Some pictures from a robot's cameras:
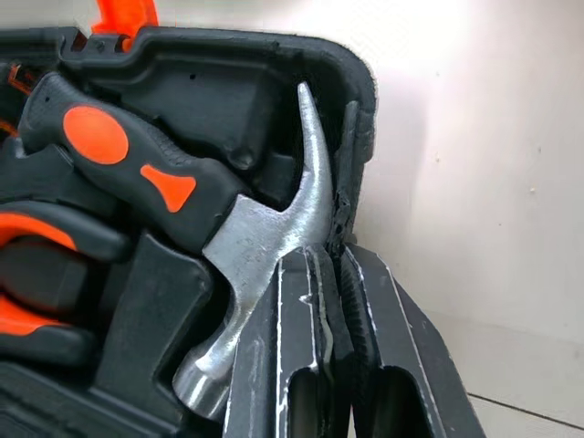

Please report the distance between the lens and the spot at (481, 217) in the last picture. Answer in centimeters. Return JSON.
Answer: {"answer_cm": 14.0}
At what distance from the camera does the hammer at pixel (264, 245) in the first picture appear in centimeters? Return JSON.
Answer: {"answer_cm": 10.2}
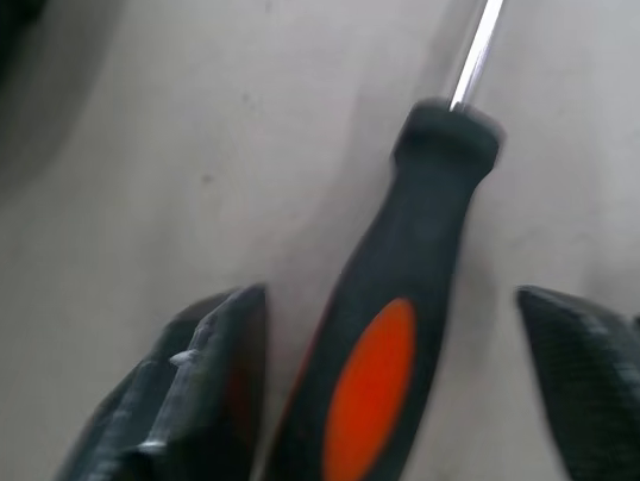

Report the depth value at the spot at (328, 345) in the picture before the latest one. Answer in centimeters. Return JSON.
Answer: {"answer_cm": 6.2}
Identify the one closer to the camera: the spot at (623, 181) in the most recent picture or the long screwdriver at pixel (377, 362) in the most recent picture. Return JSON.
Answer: {"answer": "long screwdriver at pixel (377, 362) in the most recent picture"}
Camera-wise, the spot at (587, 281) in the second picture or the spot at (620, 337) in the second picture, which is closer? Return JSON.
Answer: {"answer": "spot at (620, 337) in the second picture"}
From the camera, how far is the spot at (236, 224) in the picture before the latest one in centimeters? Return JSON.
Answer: {"answer_cm": 10.5}
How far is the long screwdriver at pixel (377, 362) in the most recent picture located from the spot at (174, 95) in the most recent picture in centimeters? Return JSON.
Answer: {"answer_cm": 7.9}
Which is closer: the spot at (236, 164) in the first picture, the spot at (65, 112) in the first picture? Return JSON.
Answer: {"answer": "spot at (236, 164) in the first picture"}
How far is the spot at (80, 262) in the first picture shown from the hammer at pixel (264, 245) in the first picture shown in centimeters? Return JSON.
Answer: {"answer_cm": 7.8}
